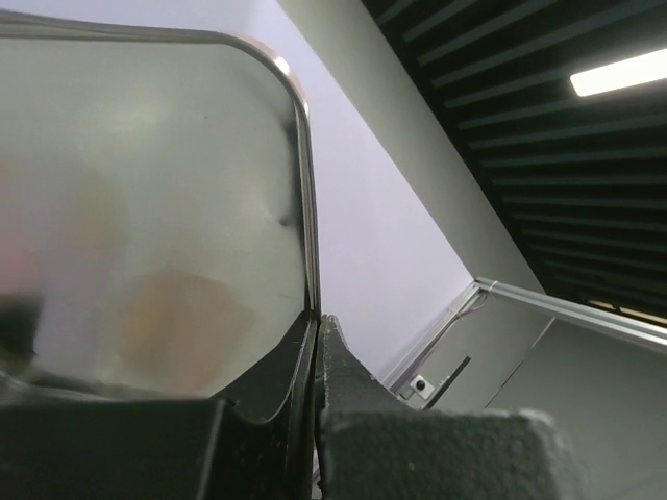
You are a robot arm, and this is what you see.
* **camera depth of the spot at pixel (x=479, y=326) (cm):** 342
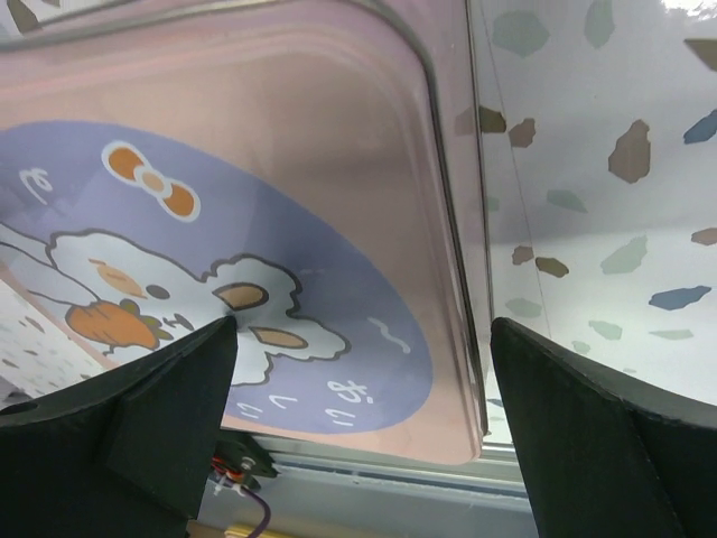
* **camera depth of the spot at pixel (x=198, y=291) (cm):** 14
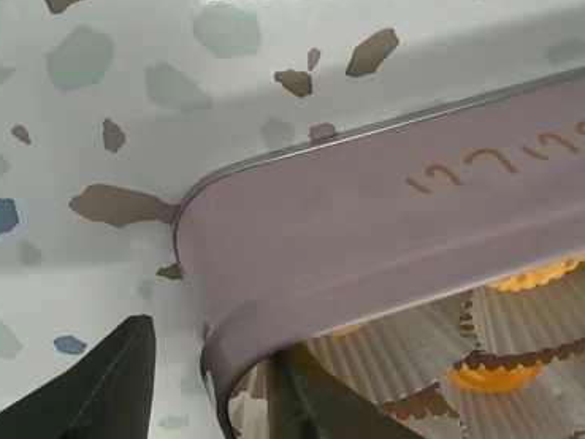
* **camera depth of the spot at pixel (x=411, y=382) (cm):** 17
